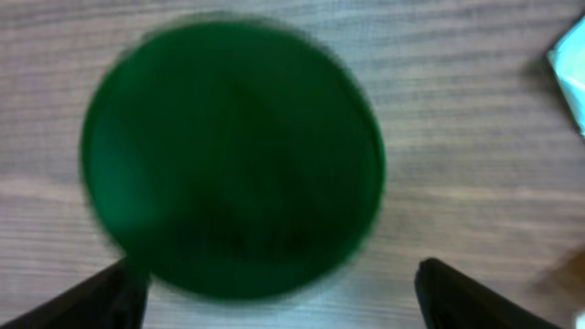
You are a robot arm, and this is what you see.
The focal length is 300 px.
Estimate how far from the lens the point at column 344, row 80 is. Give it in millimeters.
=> About 140 millimeters
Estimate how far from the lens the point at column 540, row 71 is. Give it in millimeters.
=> About 140 millimeters
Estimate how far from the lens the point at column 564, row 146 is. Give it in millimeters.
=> About 149 millimeters
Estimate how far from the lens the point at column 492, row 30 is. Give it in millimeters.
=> About 135 millimeters
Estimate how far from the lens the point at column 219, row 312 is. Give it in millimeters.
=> About 171 millimeters
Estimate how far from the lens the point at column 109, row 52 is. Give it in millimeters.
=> About 136 millimeters
